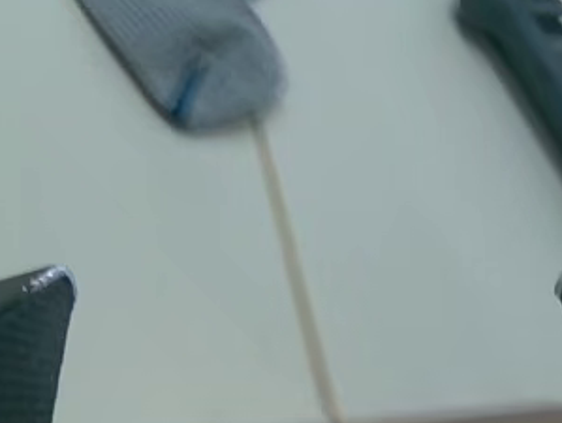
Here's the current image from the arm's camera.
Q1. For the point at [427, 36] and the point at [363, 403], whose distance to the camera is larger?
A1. the point at [427, 36]

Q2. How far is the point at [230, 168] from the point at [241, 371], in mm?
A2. Around 93 mm.

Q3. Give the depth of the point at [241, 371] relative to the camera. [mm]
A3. Estimated at 288 mm.

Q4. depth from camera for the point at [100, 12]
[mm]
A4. 324 mm, roughly.

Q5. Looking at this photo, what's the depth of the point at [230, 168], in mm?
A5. Roughly 330 mm.

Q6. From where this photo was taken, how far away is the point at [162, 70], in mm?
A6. About 326 mm from the camera.

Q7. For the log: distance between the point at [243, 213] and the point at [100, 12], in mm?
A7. Somewhere around 110 mm.

